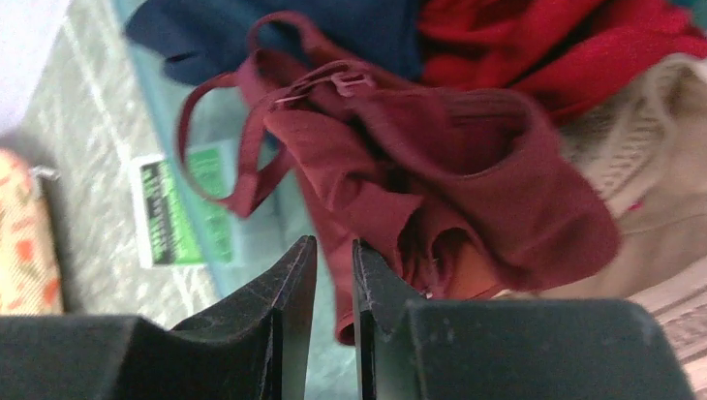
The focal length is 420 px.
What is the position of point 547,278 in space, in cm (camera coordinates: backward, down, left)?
(-13.3, 2.5, -6.1)

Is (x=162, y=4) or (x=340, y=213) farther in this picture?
(x=162, y=4)

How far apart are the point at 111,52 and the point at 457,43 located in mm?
331

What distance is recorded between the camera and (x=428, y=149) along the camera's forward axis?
14.0 centimetres

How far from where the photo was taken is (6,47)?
0.39 m

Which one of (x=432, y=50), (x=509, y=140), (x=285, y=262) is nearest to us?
(x=285, y=262)

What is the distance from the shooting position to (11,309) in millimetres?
403

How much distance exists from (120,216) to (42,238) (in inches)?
3.67

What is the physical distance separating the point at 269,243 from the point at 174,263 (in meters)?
0.07

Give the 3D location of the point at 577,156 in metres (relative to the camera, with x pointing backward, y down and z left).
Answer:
(-0.168, -0.018, -0.090)

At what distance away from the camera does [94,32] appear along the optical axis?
15.22 inches

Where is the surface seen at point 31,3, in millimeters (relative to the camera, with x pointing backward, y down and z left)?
(-380, -182, 299)

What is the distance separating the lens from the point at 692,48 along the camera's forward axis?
0.13m

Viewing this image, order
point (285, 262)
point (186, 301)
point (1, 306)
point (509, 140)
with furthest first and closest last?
point (1, 306) → point (186, 301) → point (509, 140) → point (285, 262)

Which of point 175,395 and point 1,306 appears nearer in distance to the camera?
point 175,395

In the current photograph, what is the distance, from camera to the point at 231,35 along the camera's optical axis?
226 mm

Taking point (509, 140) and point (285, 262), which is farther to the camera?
point (509, 140)

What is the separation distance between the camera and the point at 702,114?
13.3 centimetres

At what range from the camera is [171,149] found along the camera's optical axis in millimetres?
229

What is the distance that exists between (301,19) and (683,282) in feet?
0.61

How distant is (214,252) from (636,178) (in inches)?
9.31

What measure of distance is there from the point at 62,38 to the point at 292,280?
0.46 metres

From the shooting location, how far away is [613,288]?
0.482ft
